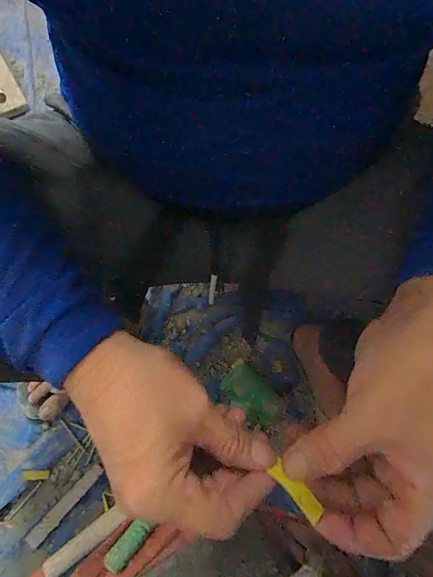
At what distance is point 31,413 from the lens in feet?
1.905

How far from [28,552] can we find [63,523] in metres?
0.059

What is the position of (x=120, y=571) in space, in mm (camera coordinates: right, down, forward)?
(-138, 408, 483)

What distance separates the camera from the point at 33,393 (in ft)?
1.929

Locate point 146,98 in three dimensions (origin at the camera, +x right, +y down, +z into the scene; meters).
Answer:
(-0.058, -0.159, 0.280)

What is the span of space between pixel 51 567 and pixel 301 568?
0.465 m

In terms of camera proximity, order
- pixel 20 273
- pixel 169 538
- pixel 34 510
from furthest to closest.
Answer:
pixel 34 510 → pixel 169 538 → pixel 20 273

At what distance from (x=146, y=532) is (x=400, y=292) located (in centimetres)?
52.1

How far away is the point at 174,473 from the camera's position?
170 millimetres

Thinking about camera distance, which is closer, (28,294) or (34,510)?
(28,294)

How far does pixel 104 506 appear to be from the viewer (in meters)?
0.541

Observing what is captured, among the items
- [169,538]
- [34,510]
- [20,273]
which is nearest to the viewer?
[20,273]

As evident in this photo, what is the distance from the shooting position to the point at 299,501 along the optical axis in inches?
7.67

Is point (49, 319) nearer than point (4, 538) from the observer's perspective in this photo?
Yes

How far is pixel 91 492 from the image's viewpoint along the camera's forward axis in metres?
0.554

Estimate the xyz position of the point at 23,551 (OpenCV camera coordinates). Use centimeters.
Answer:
(-30.0, 41.0, 52.2)

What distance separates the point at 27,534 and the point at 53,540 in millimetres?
44

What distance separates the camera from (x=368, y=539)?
0.182 meters

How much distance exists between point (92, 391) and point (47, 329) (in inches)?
5.01

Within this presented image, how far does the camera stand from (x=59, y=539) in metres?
0.529

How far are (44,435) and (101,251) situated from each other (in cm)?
45.6

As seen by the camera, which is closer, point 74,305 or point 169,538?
point 74,305

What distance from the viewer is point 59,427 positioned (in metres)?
0.590
